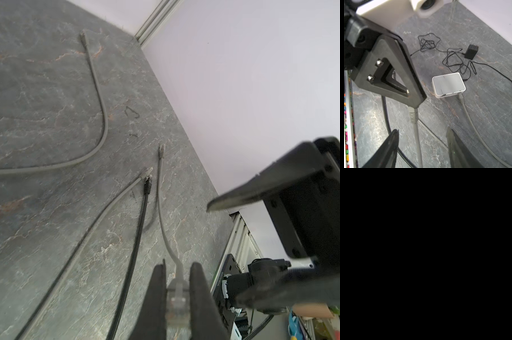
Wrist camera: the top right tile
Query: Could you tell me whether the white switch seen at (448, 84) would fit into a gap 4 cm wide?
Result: no
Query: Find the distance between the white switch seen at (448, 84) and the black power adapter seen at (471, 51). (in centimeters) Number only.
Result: 16.3
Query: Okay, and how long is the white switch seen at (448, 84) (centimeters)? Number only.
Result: 10.8
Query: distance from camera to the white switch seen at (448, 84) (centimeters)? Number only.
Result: 32.3
